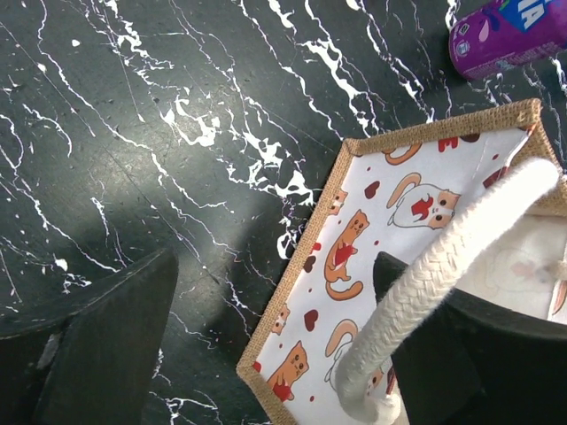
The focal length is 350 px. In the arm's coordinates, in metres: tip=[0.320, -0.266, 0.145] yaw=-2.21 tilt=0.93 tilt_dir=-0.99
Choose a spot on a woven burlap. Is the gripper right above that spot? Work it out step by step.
Woven burlap: pixel (520, 114)
Going straight down, the gripper lands at: (207, 236)
Gap right in the image ≈ 0.121 m
Gap up in the image ≈ 0.069 m
Image right, in the arm's axes = (cos(yaw), sin(yaw)) = (cos(-2.21), sin(-2.21)) = (-0.597, -0.803)
Image up, in the arm's axes = (-sin(yaw), cos(yaw)) = (0.803, -0.597)
Move = gap right × image right + gap up × image up = 0.121 × (-0.597, -0.803) + 0.069 × (0.803, -0.597) = (-0.017, -0.138) m
Target = tip + move = (0.320, -0.266) + (-0.017, -0.138) = (0.303, -0.404) m
Length of the move = √((-0.017)² + (-0.138)²) = 0.139 m
Lined up (within 0.02 m)? 0.139 ≥ 0.02, so no
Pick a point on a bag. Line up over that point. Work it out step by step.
Bag: pixel (408, 192)
Going straight down, the gripper lands at: (207, 236)
Gap right in the image ≈ 0.110 m
Gap up in the image ≈ 0.032 m
Image right, in the arm's axes = (cos(yaw), sin(yaw)) = (cos(-2.21), sin(-2.21)) = (-0.597, -0.803)
Image up, in the arm's axes = (-sin(yaw), cos(yaw)) = (0.803, -0.597)
Move = gap right × image right + gap up × image up = 0.110 × (-0.597, -0.803) + 0.032 × (0.803, -0.597) = (-0.040, -0.107) m
Target = tip + move = (0.320, -0.266) + (-0.040, -0.107) = (0.280, -0.373) m
Length of the move = √((-0.040)² + (-0.107)²) = 0.114 m
Already lined up (within 0.02 m)? 0.114 ≥ 0.02, so no
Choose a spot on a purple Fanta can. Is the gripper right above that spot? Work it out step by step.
Purple Fanta can: pixel (508, 34)
Going straight down, the gripper lands at: (207, 236)
Gap right in the image ≈ 0.241 m
Gap up in the image ≈ 0.169 m
Image right, in the arm's axes = (cos(yaw), sin(yaw)) = (cos(-2.21), sin(-2.21)) = (-0.597, -0.803)
Image up, in the arm's axes = (-sin(yaw), cos(yaw)) = (0.803, -0.597)
Move = gap right × image right + gap up × image up = 0.241 × (-0.597, -0.803) + 0.169 × (0.803, -0.597) = (-0.008, -0.294) m
Target = tip + move = (0.320, -0.266) + (-0.008, -0.294) = (0.312, -0.560) m
Length of the move = √((-0.008)² + (-0.294)²) = 0.294 m
Lined up (within 0.02 m)? 0.294 ≥ 0.02, so no
